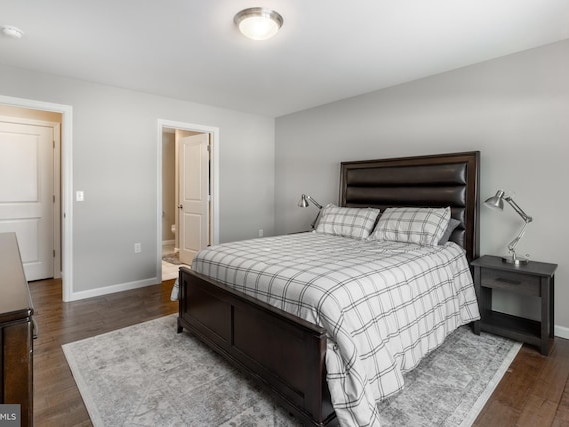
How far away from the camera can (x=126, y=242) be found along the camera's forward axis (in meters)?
3.80

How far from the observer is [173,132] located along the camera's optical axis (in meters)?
6.55

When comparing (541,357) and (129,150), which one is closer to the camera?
(541,357)

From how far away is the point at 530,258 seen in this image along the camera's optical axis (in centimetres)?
289

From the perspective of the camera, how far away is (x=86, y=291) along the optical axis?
3.50 meters

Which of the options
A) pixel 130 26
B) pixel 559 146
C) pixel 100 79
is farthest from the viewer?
pixel 100 79

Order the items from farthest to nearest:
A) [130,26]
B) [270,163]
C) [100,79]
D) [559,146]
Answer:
[270,163] > [100,79] > [559,146] > [130,26]

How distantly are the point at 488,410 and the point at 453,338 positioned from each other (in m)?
0.92

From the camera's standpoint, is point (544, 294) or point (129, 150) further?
point (129, 150)

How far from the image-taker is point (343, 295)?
1655 millimetres

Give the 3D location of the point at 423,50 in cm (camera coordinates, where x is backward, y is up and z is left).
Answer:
(-282, 143, -121)

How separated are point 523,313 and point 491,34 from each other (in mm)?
2401

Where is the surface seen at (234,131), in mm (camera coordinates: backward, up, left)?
(-4814, 1263, 778)

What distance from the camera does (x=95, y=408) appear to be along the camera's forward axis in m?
1.73

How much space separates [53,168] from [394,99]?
446cm

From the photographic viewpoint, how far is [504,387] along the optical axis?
2037mm

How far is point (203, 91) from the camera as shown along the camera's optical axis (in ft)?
12.5

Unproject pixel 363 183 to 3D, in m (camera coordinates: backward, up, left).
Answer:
(-3.88, 0.37, -0.95)

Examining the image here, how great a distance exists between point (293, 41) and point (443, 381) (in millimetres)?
2703

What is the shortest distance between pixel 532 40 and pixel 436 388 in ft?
9.29

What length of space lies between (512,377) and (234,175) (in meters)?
3.92

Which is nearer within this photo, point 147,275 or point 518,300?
point 518,300

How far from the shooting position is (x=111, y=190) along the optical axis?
12.0 feet
